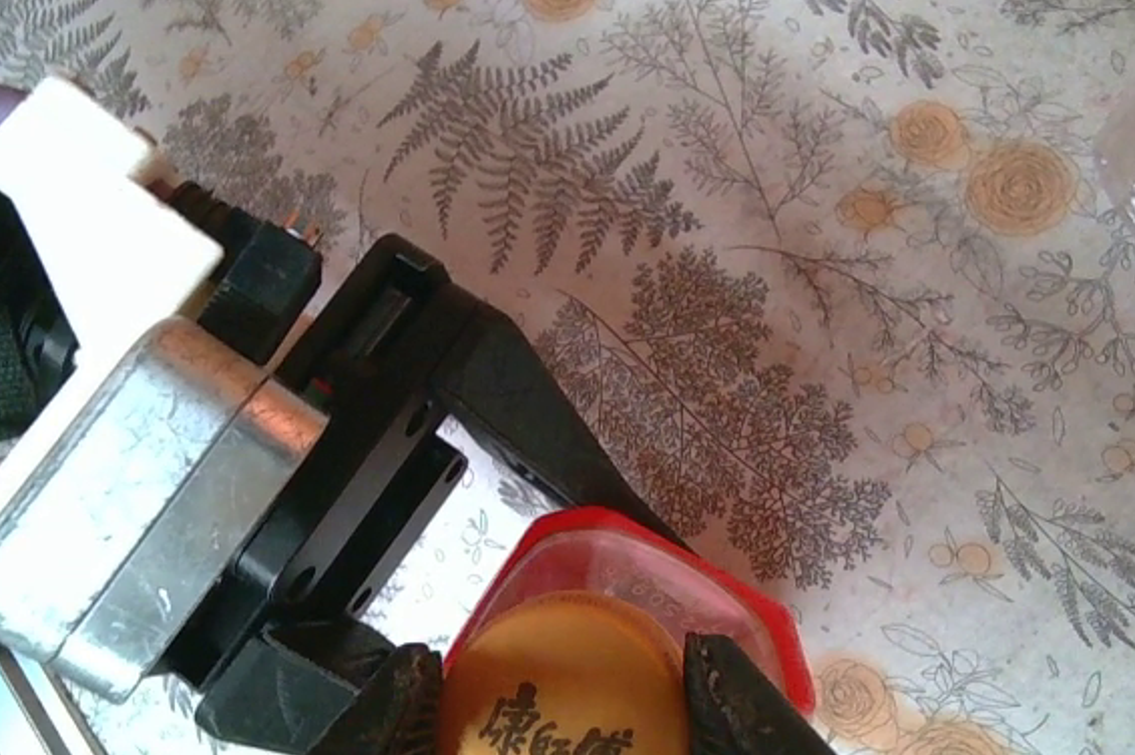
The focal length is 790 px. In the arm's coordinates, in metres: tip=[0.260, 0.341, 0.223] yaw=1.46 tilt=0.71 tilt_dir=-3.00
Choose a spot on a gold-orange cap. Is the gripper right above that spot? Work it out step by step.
Gold-orange cap: pixel (565, 711)
Where the gripper would land: (559, 678)
Gap right in the picture: about 0.002 m
Gap up in the picture: about -0.002 m
Picture right, in the arm's axes = (cos(yaw), sin(yaw)) = (cos(1.46), sin(1.46)) = (0.111, 0.994)
Picture up, in the arm's axes = (-sin(yaw), cos(yaw)) = (-0.994, 0.111)
Move = gap right * picture right + gap up * picture up = 0.002 * (0.111, 0.994) + (-0.002) * (-0.994, 0.111) = (0.002, 0.002) m
Goal = tip + move = (0.260, 0.341) + (0.002, 0.002) = (0.262, 0.343) m
Length of the move = sqrt(0.002^2 + 0.002^2) = 0.003 m
Lined up (within 0.02 m)? 0.003 < 0.02, so yes
